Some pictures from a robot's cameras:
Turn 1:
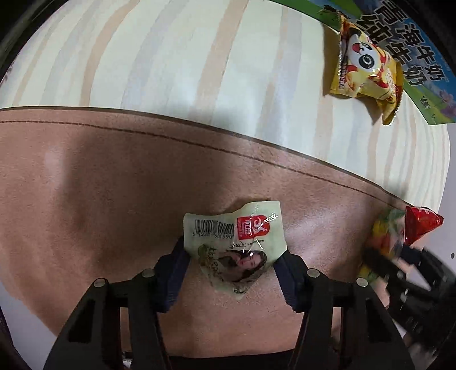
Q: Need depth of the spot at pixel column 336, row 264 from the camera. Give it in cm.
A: 12.1
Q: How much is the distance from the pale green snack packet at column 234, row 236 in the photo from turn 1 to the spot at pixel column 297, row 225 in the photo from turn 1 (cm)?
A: 4.4
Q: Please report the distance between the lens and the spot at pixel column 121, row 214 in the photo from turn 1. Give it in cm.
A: 9.6
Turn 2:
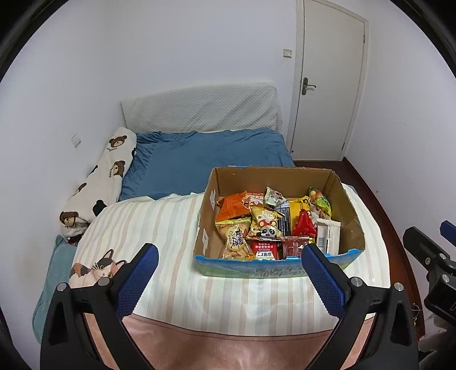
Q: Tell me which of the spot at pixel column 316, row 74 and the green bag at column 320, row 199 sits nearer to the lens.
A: green bag at column 320, row 199
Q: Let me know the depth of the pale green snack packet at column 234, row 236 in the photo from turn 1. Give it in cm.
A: 9.8
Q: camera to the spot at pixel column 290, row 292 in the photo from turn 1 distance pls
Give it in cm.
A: 7.6
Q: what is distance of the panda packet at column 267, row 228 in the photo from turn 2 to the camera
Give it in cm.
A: 36.6
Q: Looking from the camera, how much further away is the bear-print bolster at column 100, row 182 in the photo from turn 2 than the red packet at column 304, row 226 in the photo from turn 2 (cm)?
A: 60.3
